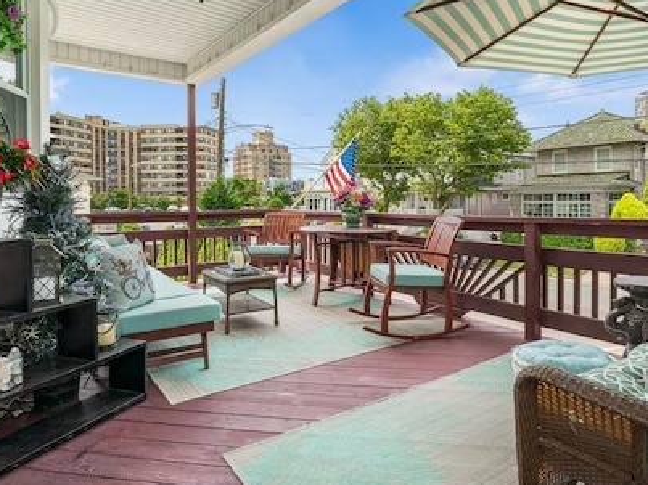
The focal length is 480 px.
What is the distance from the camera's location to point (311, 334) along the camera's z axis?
3900mm

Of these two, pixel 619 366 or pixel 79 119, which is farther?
pixel 79 119

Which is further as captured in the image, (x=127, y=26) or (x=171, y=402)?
(x=127, y=26)

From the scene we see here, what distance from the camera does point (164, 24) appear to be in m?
4.99

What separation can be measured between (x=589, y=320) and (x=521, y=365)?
5.38 feet

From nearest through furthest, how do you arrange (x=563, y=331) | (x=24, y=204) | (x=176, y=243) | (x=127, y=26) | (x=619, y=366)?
1. (x=619, y=366)
2. (x=24, y=204)
3. (x=563, y=331)
4. (x=127, y=26)
5. (x=176, y=243)

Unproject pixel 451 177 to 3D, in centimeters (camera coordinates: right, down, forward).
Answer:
(550, -282, 1984)

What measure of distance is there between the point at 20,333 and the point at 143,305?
2.19 feet

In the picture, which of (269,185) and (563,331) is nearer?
(563,331)

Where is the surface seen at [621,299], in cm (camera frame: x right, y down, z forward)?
(153, 29, 233)

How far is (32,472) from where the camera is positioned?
2.11 m

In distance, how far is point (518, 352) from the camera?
84.7 inches

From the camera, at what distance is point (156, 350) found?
3.32 metres

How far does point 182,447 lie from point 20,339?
986mm

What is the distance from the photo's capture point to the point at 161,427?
245 centimetres

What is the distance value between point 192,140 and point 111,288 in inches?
148

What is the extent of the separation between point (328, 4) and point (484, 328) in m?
2.99

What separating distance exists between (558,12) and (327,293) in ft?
11.8

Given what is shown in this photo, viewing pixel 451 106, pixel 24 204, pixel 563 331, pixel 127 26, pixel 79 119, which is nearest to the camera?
pixel 24 204

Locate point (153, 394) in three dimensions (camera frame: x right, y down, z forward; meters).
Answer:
(-0.95, 0.85, 2.88)

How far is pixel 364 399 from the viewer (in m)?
2.66

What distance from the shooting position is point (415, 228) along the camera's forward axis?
523 centimetres

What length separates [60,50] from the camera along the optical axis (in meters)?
5.60
